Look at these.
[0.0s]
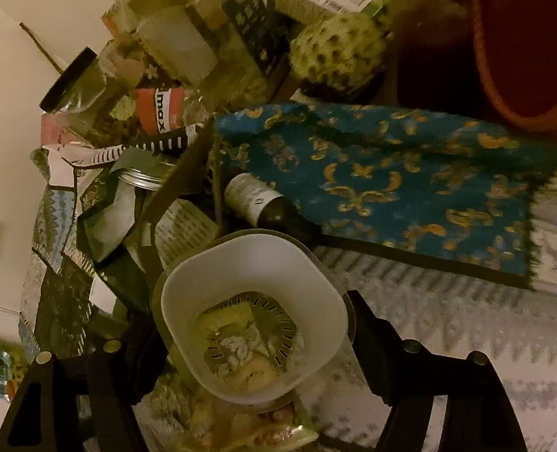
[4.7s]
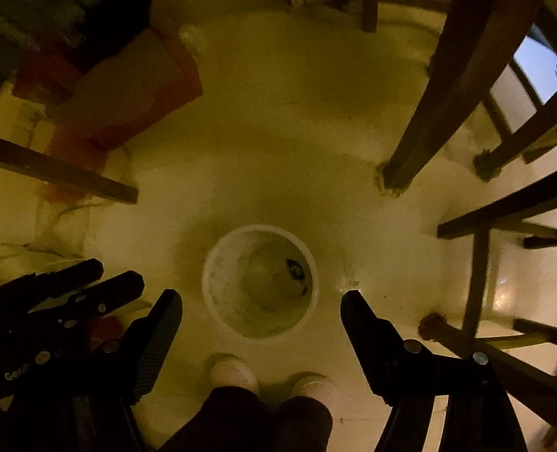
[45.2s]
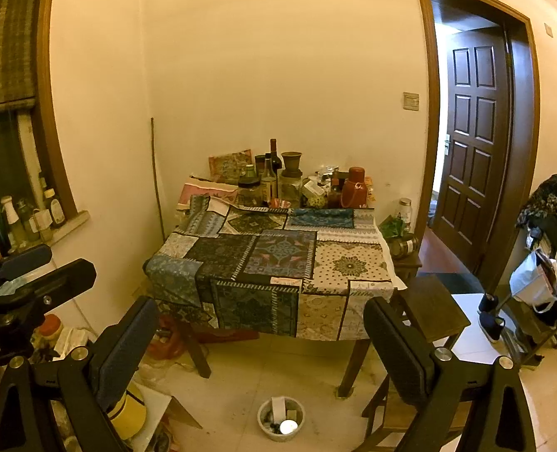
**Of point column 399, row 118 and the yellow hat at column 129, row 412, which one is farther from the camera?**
Point column 399, row 118

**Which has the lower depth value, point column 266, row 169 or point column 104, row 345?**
Point column 104, row 345

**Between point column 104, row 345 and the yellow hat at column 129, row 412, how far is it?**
0.687 m

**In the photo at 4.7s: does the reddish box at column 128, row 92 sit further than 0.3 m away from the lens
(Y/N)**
Y

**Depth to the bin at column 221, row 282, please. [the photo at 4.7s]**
0.435 m

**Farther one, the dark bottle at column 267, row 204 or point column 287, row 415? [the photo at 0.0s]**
The dark bottle at column 267, row 204

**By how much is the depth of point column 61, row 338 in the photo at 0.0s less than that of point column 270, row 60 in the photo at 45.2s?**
0.850 m

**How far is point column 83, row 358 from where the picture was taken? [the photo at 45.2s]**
0.060 m

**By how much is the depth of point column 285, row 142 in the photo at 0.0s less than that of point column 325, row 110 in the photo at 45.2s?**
0.964 m

